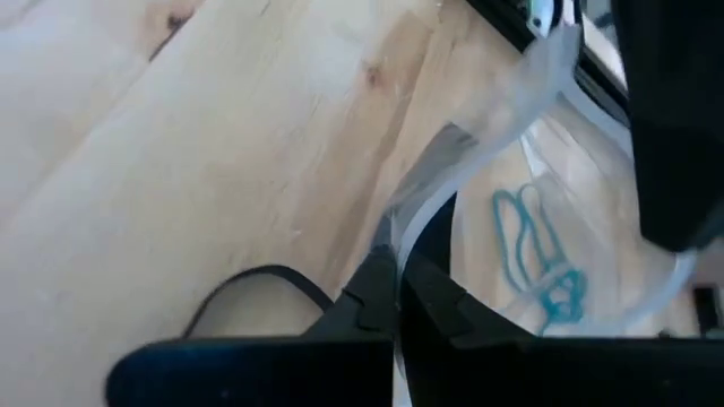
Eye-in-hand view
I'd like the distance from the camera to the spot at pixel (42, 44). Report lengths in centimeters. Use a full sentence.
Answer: The distance between the lens and the spot at pixel (42, 44) is 14.4 centimetres.
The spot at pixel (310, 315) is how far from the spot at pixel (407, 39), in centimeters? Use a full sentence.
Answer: Measured in 3D, the distance from the spot at pixel (407, 39) to the spot at pixel (310, 315) is 20.7 centimetres.
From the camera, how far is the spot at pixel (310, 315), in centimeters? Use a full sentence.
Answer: Seen from the camera, the spot at pixel (310, 315) lies at a depth of 17.1 centimetres.
